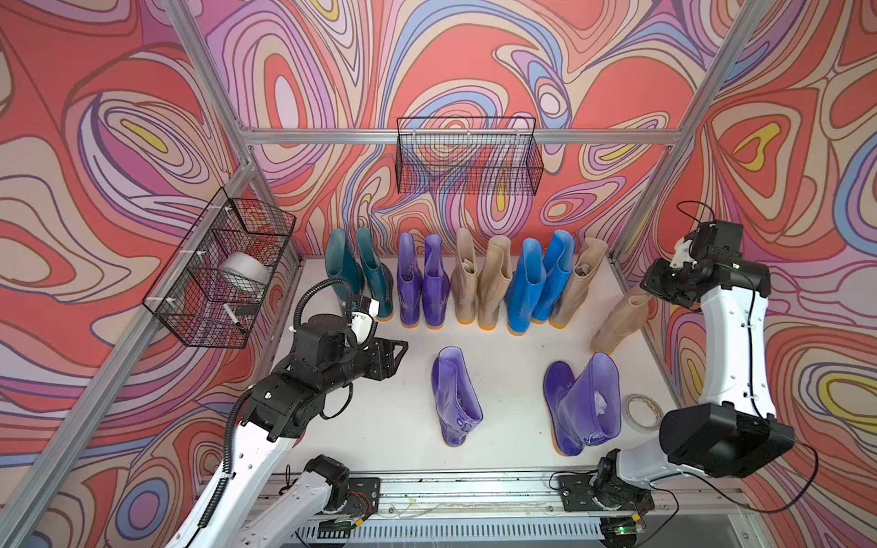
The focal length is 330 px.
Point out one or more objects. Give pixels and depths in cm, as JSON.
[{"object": "purple boot", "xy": [461, 409], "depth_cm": 60.6}, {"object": "white tape roll in basket", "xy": [240, 264], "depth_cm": 75.6}]
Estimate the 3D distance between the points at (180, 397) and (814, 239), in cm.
127.4
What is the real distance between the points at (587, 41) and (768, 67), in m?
0.365
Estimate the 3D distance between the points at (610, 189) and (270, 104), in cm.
100.8
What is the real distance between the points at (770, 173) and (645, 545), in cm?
79.9
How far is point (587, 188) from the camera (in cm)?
105.3
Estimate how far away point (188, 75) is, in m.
0.747
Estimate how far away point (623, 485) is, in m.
0.648
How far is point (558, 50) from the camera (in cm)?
79.3
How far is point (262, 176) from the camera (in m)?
0.988
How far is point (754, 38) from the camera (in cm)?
72.2
